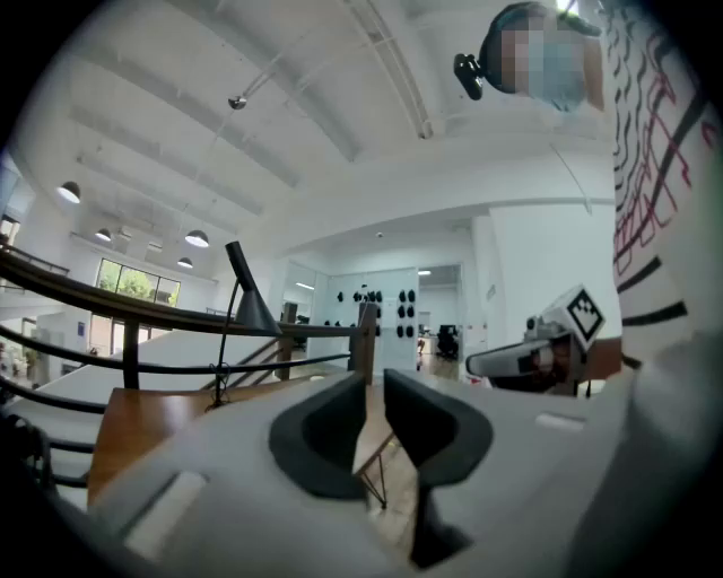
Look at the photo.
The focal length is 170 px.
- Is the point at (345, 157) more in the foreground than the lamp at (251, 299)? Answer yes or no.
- no
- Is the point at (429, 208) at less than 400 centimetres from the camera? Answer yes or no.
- yes
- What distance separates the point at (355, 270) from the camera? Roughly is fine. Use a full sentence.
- The z-distance from the camera to the point at (355, 270) is 471 centimetres.
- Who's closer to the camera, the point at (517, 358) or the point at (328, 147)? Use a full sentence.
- Of the point at (328, 147) and the point at (517, 358), the one nearer the lens is the point at (517, 358).
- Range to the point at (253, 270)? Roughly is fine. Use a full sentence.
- The distance from the camera to the point at (253, 270) is 374 centimetres.
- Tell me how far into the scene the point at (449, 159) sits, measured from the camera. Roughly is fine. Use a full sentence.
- Measured from the camera, the point at (449, 159) is 185 centimetres away.
